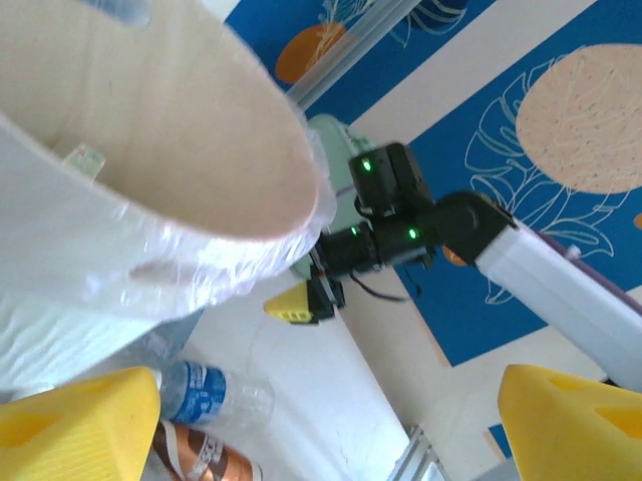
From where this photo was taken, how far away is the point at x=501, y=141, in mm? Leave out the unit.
697

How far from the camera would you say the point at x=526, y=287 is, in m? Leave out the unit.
0.36

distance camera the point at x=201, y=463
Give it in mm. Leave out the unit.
374

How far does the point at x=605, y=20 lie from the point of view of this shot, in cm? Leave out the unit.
61

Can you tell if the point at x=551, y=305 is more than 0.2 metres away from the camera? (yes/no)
Yes

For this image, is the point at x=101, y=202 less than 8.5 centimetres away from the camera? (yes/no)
No

